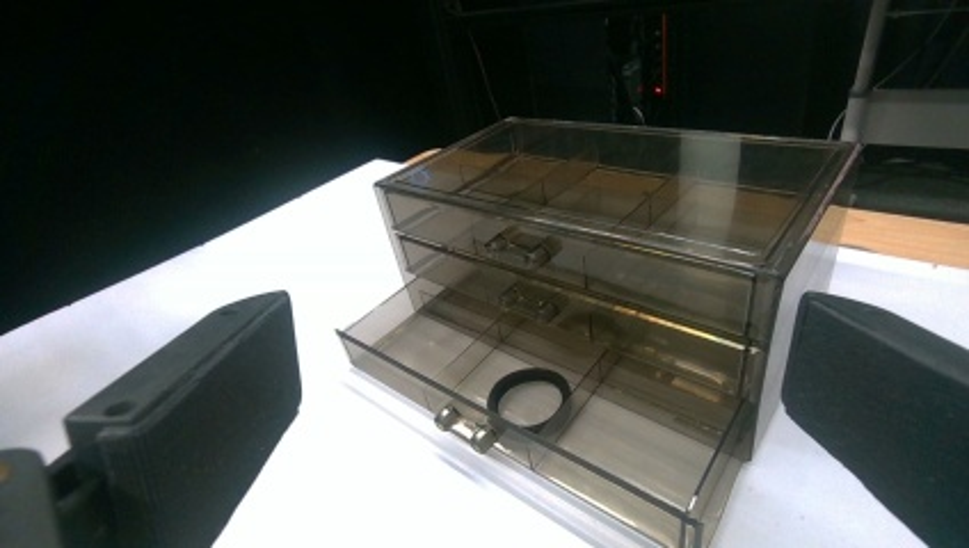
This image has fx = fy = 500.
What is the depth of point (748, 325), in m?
0.187
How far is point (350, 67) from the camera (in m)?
1.232
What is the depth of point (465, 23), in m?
1.384
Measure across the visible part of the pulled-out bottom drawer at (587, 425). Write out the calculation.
Actual size ~ 22.3 cm
Edge pixels: (350, 328), (729, 483)
Size in the image = sqrt((729 - 350)**2 + (483 - 328)**2) = 409 px
